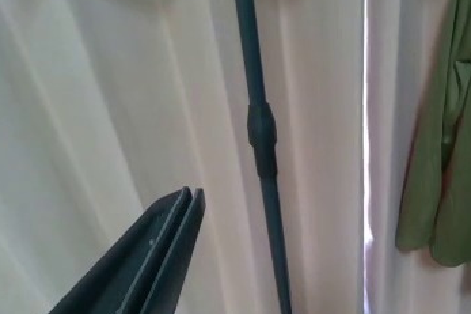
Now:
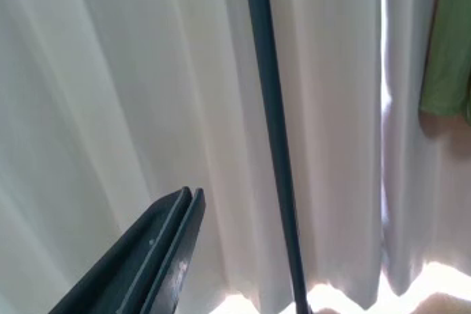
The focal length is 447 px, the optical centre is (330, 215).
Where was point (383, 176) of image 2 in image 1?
[366, 284]
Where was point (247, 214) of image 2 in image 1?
[254, 313]
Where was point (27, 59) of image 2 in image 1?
[83, 212]
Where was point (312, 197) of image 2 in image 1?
[308, 296]
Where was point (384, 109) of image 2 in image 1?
[367, 240]
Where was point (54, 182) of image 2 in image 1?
hidden
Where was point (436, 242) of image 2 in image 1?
out of view
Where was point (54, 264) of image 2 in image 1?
out of view
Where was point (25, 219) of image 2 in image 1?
out of view
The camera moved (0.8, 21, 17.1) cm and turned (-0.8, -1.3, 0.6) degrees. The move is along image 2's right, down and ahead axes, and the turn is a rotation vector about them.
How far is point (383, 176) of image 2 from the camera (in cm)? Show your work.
Same point in image 1: (366, 284)
Lens distortion: small
Without the rotation = (366, 284) rotated by (0.8, 1.3, -0.6) degrees = (377, 277)
Disparity in y = 277 - 176 = 101 px
Pixels from centre = 277 - 215 = 62 px
Depth = (focal length * move down - pixels from centre * move ahead) / disparity = (447 * 21 - 62 * 17.1) / 101 = (9387 - 1060.2) / 101 = 8326.8 / 101 = 82.4 cm
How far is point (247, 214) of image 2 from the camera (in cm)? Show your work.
Same point in image 1: (254, 313)
Lens distortion: small
Without the rotation = (254, 313) rotated by (0.8, 1.3, -0.6) degrees = (266, 307)
Disparity in y = 307 - 214 = 93 px
Pixels from centre = 307 - 215 = 92 px
Depth = (focal length * move down - pixels from centre * move ahead) / disparity = (447 * 21 - 92 * 17.1) / 93 = (9387 - 1573.2) / 93 = 7813.8 / 93 = 84.0 cm
